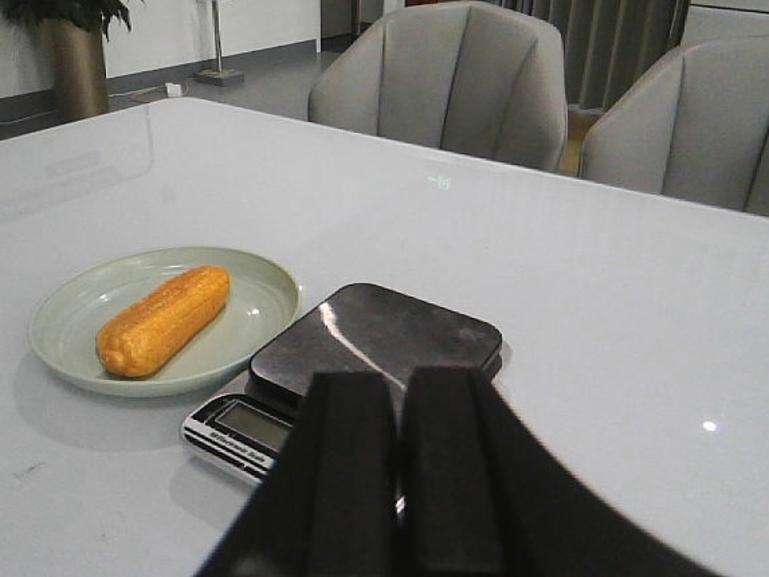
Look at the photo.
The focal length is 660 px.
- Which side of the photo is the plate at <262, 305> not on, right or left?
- Right
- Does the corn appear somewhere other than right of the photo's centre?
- Yes
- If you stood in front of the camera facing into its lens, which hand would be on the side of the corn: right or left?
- Right
